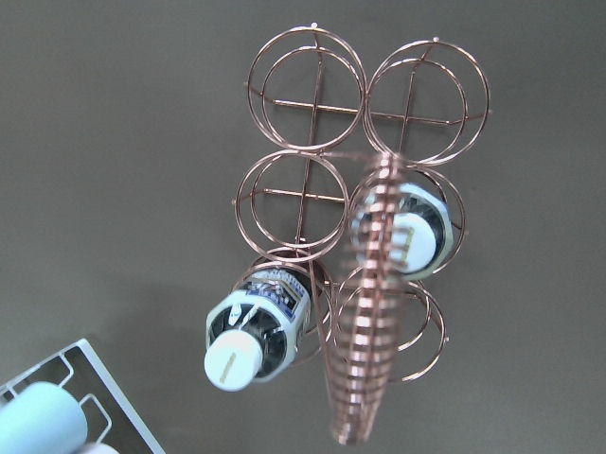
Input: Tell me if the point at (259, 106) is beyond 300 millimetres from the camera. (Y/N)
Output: Y
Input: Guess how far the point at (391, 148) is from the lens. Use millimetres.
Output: About 422 millimetres from the camera.
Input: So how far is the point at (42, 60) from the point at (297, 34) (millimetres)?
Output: Somewhere around 252 millimetres.
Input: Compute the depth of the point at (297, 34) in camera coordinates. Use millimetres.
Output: Around 411 millimetres.
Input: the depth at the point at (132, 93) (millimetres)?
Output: Close to 429 millimetres.
